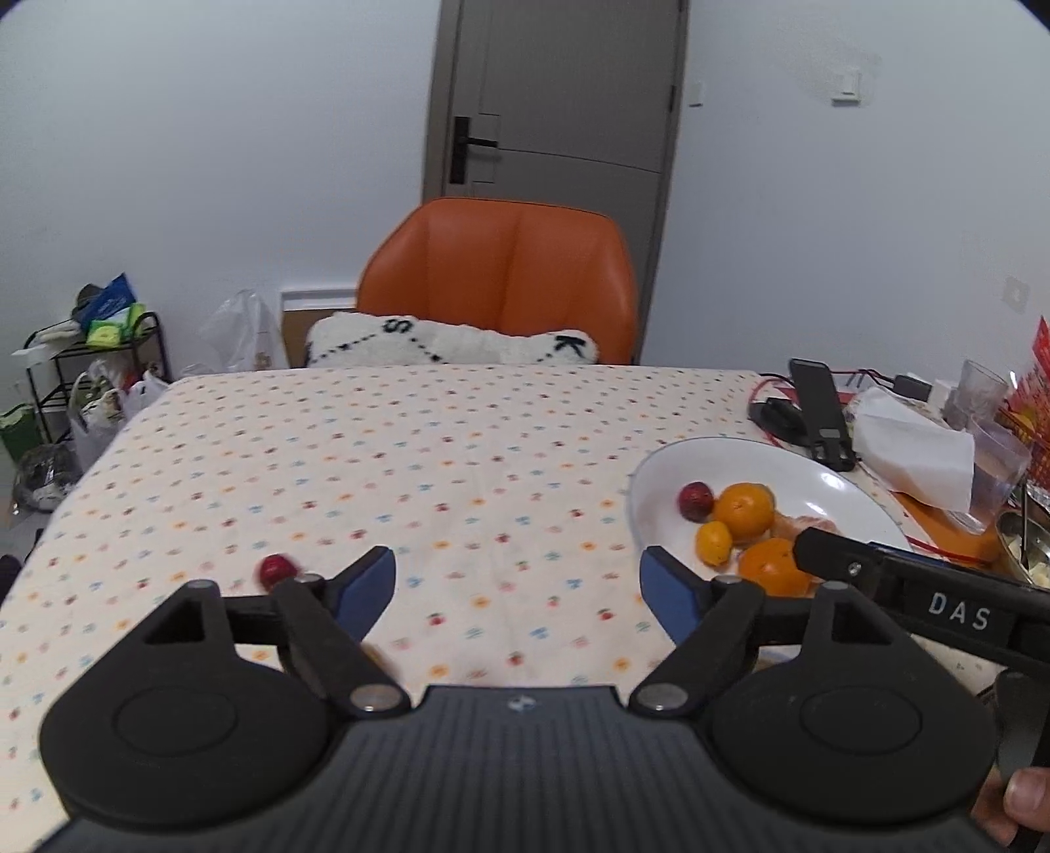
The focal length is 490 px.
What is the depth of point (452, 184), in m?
1.442
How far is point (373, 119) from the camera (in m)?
1.274
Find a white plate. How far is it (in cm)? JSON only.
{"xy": [804, 487], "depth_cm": 31.9}
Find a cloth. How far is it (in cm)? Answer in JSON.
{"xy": [344, 338], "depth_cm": 72.8}
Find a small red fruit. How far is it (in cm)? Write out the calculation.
Location: (694, 499)
Endpoints: (686, 519), (704, 483)
Size in the image = sqrt((704 - 686)**2 + (519 - 483)**2) = 40 px
True size ~ 2.6 cm
Distance = focal length * true size / size in the image = 490 * 2.6 / 40 = 31.9 cm
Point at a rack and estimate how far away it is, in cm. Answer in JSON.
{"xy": [147, 330], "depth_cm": 132.1}
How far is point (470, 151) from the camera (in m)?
1.394
